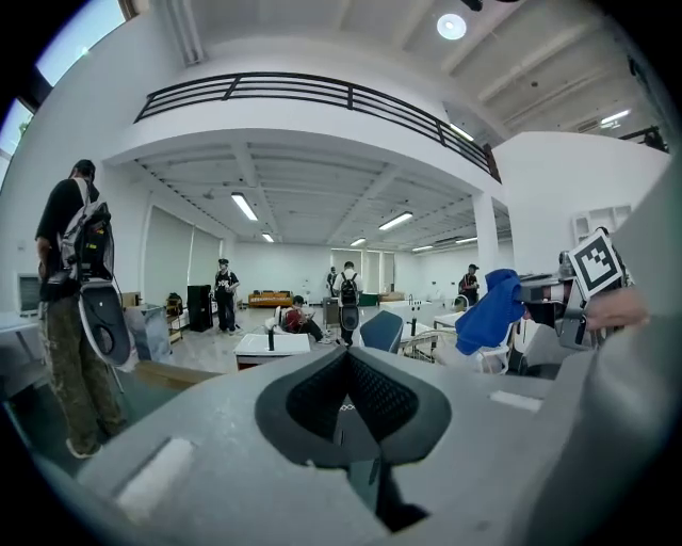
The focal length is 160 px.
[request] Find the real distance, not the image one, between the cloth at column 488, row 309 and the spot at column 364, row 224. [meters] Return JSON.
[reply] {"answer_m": 4.46}
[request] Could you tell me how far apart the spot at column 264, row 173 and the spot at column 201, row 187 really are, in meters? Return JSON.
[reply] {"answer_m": 1.35}
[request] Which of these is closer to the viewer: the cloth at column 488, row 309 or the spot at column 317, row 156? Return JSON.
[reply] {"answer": "cloth at column 488, row 309"}
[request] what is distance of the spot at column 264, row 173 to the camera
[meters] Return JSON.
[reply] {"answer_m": 2.06}
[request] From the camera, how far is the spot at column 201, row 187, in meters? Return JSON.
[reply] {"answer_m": 2.14}
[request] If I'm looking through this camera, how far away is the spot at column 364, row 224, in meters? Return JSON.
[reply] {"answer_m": 4.42}
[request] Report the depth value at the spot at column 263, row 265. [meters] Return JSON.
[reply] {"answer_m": 4.92}
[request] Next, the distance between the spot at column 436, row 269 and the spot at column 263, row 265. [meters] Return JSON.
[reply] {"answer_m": 5.77}
